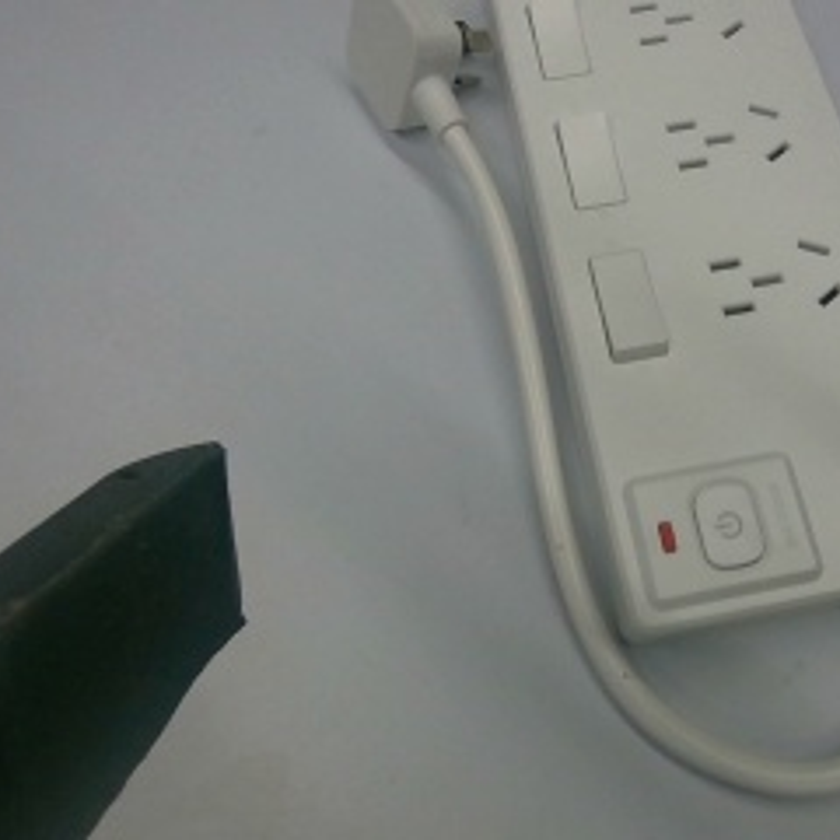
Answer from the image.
Looking at the power button and the white plug, what sits nearer the lens is the power button.
In reality, the power button is 0.5 inches wide.
The estimated length of the power button is 0.8 inches.
Going straight from the white plug at (400, 54) to the power button at (729, 519) covers 6.1 inches.
